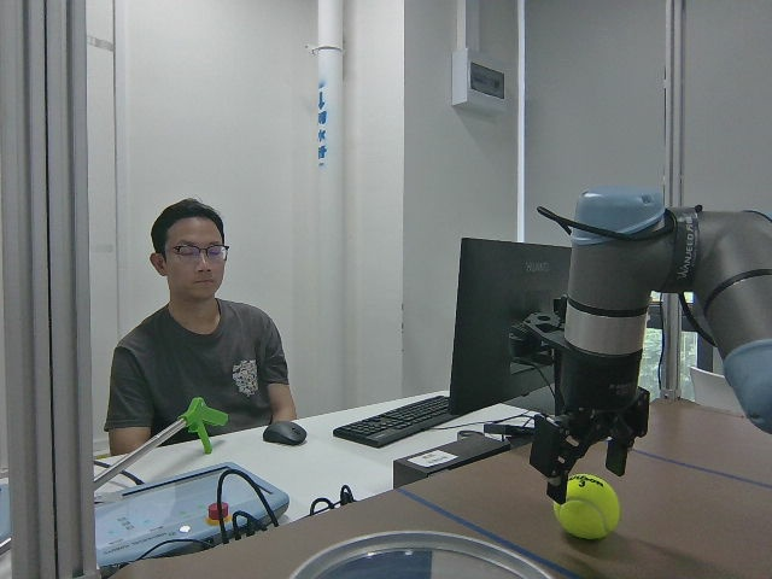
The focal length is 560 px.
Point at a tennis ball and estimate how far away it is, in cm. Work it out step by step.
Location: (588, 515)
Endpoints: (572, 535), (605, 481)
Apparent span = √((605 − 572)² + (535 − 481)²) = 63 px
Actual span ≈ 6.8 cm
Depth = focal length × actual span ÷ apparent span = 560 × 6.8 ÷ 63 = 60.4 cm
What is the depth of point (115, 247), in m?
2.27
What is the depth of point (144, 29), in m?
2.30
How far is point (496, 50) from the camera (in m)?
2.78
